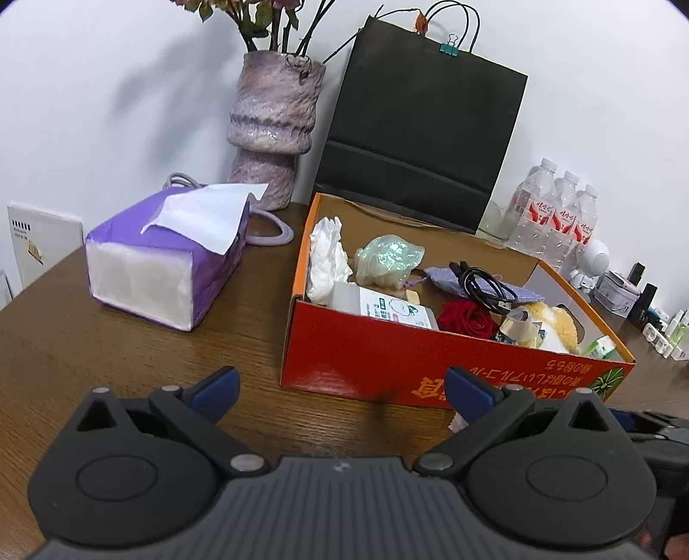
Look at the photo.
> what depth is the spot at pixel [103, 381] at
15.8 centimetres.
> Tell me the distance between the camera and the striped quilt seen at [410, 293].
Can't see any striped quilt.
> What distance separates the black paper bag seen at [418, 147] from the camera?
41.4 centimetres.
> What's the distance to the spot at pixel [377, 437] from the camera position?
18.7 centimetres.
> I wonder if the purple tissue pack seen at [168, 259] is further away from the camera than the spot at pixel [548, 154]. (Y/N)
N.
